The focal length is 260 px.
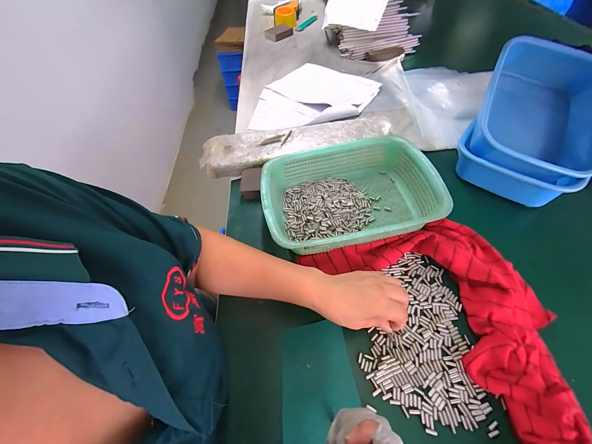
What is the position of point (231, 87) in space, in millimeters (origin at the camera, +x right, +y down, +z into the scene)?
(-461, -967, 1851)

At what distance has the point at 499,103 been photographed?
1.811 ft

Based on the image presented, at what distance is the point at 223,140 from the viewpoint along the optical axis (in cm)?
60.3

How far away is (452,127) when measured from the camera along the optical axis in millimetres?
640

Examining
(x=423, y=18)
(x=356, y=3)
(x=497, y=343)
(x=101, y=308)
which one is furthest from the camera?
(x=423, y=18)

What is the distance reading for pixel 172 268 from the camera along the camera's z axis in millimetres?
244

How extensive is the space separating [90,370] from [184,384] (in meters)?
0.075

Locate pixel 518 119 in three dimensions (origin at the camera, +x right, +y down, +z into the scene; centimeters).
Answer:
(47.7, -22.0, 55.2)

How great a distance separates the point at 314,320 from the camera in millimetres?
395

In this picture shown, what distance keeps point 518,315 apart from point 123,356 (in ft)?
1.526

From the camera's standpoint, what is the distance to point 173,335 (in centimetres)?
22.3

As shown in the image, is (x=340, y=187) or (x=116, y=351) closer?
(x=116, y=351)

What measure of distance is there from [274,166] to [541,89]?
24.14 inches

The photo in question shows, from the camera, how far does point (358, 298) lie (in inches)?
13.09

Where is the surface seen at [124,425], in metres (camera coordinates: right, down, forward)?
(-0.117, 0.139, 0.176)

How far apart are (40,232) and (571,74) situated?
870mm

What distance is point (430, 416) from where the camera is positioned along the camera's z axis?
316 mm

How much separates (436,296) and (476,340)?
72mm

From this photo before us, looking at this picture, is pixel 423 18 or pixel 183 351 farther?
pixel 423 18

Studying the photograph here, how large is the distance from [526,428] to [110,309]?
1.418 feet

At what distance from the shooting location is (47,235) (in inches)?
6.83

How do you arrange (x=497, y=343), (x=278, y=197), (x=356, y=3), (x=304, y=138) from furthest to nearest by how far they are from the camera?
(x=356, y=3)
(x=304, y=138)
(x=278, y=197)
(x=497, y=343)
